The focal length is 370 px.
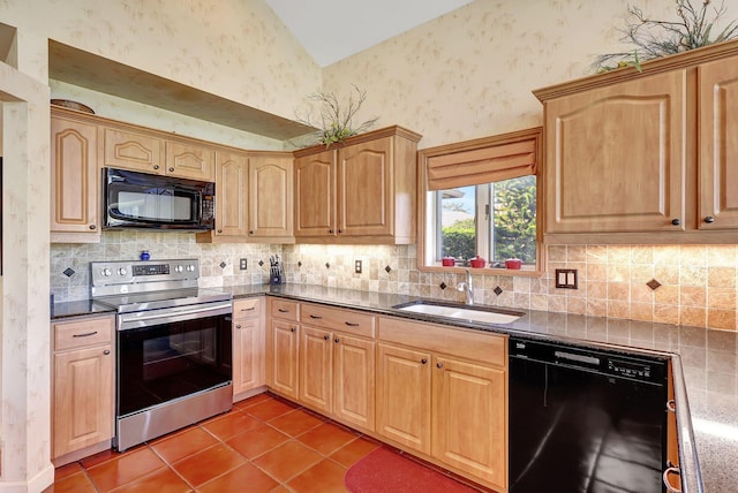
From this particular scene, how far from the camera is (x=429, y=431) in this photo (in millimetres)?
2221

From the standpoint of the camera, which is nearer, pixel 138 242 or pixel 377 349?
pixel 377 349

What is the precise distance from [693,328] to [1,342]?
3.68 metres

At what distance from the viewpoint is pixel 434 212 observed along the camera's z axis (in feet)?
9.79

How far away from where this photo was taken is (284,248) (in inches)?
157

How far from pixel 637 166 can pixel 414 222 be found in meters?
1.50

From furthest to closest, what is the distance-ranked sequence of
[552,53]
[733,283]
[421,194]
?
[421,194] → [552,53] → [733,283]

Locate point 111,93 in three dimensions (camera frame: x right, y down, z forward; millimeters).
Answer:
(-1997, -1184, 2859)

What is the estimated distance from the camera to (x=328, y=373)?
275 cm

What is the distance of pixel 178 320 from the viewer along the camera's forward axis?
8.77 ft

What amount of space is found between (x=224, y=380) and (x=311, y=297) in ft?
3.20

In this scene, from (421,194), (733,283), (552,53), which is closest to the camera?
(733,283)

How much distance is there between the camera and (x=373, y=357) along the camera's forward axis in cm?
248

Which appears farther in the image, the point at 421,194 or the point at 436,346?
the point at 421,194

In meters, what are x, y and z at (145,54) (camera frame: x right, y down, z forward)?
(-1.52, -1.31, 2.52)

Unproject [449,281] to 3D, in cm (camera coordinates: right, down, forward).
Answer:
(60, 27, 278)

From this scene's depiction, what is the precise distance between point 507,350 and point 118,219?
2651mm

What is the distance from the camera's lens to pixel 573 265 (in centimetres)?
225

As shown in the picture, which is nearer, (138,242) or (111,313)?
(111,313)

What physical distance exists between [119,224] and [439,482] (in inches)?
105

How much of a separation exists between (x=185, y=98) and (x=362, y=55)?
1.61 meters

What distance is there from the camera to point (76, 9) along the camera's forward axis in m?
2.24

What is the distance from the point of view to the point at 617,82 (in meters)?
1.81
